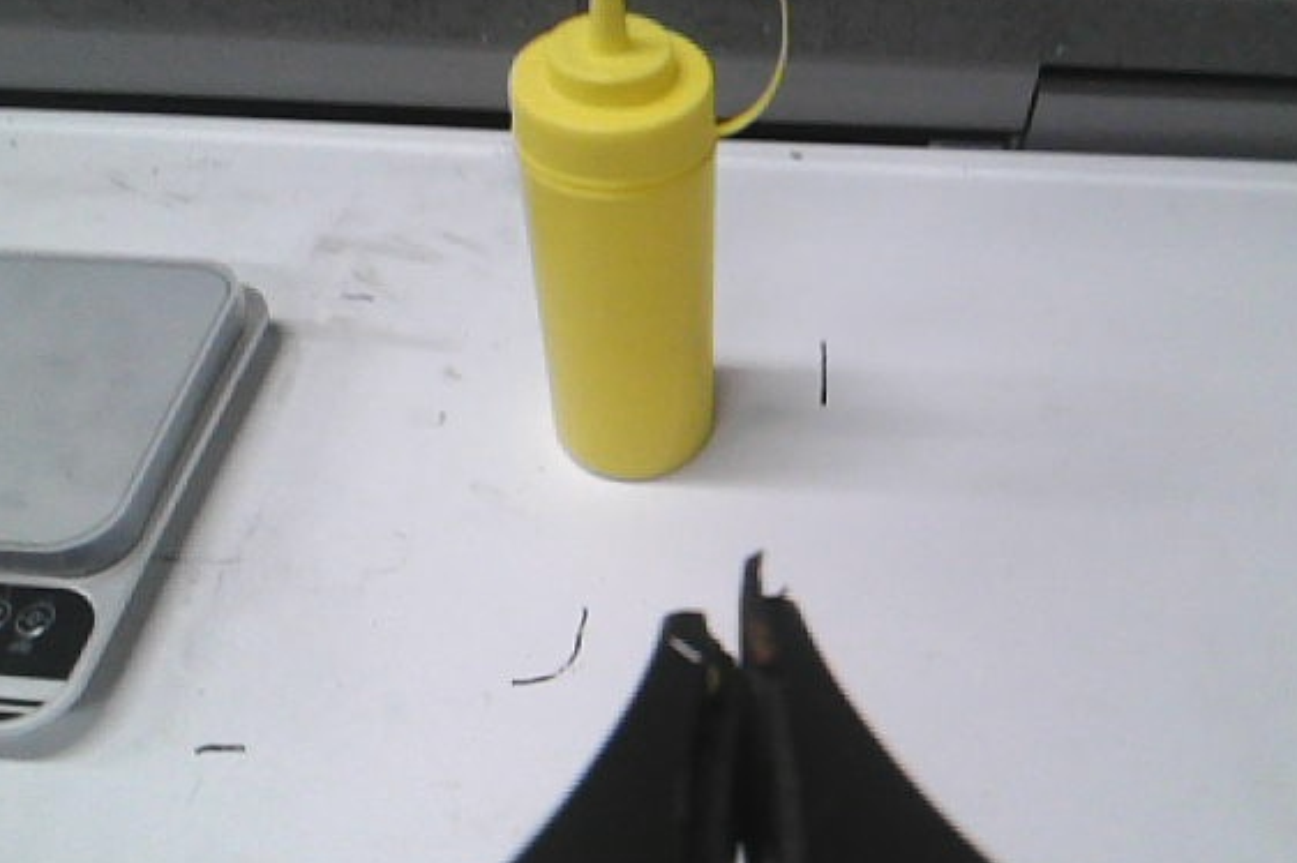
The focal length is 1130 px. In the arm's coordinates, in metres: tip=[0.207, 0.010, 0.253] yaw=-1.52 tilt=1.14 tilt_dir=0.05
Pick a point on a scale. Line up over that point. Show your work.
Scale: pixel (116, 363)
Where the gripper would land: below the picture
Gap right in the picture ≈ -0.228 m
Gap up in the picture ≈ 0.247 m
Picture right, in the arm's axes = (cos(yaw), sin(yaw)) = (cos(-1.52), sin(-1.52)) = (0.051, -0.999)
Picture up, in the arm's axes = (-sin(yaw), cos(yaw)) = (0.999, 0.051)
Move = gap right * picture right + gap up * picture up = -0.228 * (0.051, -0.999) + 0.247 * (0.999, 0.051) = (0.235, 0.240) m
Goal = tip + move = (0.207, 0.010) + (0.235, 0.240) = (0.442, 0.250) m
Distance to move = sqrt(0.235^2 + 0.240^2) = 0.336 m
Lined up already (within 0.02 m)? 0.336 >= 0.02, so no
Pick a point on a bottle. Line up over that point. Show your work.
Bottle: pixel (615, 123)
Where the gripper would land: below the picture
Gap right in the picture ≈ -0.032 m
Gap up in the picture ≈ 0.217 m
Picture right, in the arm's axes = (cos(yaw), sin(yaw)) = (cos(-1.52), sin(-1.52)) = (0.051, -0.999)
Picture up, in the arm's axes = (-sin(yaw), cos(yaw)) = (0.999, 0.051)
Move = gap right * picture right + gap up * picture up = -0.032 * (0.051, -0.999) + 0.217 * (0.999, 0.051) = (0.215, 0.043) m
Goal = tip + move = (0.207, 0.010) + (0.215, 0.043) = (0.422, 0.053) m
Distance to move = sqrt(0.215^2 + 0.043^2) = 0.219 m
Lined up already (within 0.02 m)? 0.219 >= 0.02, so no
